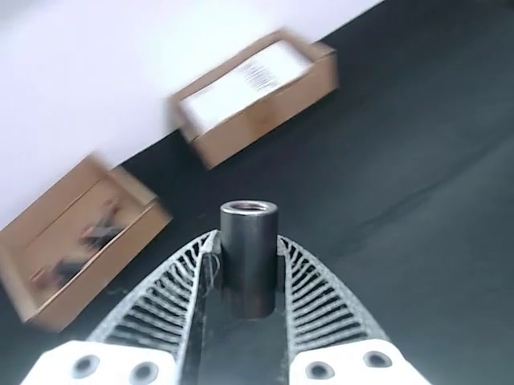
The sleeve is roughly two centimetres across.
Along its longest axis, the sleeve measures four centimetres.
